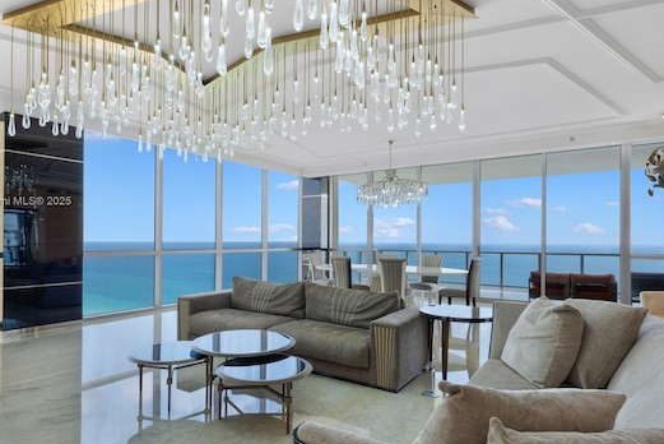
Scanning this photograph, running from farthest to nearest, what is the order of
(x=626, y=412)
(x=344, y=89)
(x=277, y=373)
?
(x=344, y=89), (x=277, y=373), (x=626, y=412)

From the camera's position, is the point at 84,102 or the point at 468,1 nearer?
the point at 468,1

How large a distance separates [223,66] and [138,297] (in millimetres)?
5843

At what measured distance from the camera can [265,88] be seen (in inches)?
195

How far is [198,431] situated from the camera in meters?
2.77

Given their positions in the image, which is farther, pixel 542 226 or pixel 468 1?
pixel 542 226

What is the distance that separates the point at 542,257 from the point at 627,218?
1392 millimetres

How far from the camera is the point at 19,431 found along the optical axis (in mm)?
2736

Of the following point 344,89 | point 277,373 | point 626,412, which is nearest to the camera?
point 626,412

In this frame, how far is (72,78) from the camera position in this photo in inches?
144

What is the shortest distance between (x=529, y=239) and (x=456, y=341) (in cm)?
365

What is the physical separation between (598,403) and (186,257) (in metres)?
7.40

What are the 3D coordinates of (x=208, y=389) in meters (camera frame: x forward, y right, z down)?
(3.26, -0.91, 1.22)

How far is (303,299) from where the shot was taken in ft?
14.5

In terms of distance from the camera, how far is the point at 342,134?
7.13 m

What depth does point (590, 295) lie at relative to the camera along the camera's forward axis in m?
7.29

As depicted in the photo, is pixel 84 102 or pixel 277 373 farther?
pixel 84 102

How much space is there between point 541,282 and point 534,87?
404 centimetres

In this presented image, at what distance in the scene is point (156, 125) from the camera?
16.8ft

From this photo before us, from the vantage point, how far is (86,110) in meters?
5.69

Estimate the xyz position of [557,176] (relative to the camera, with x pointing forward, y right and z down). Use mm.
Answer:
(7705, 3859, -784)

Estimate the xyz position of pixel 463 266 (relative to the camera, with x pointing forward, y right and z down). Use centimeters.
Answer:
(878, 255, 85)

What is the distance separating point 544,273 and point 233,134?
573 cm
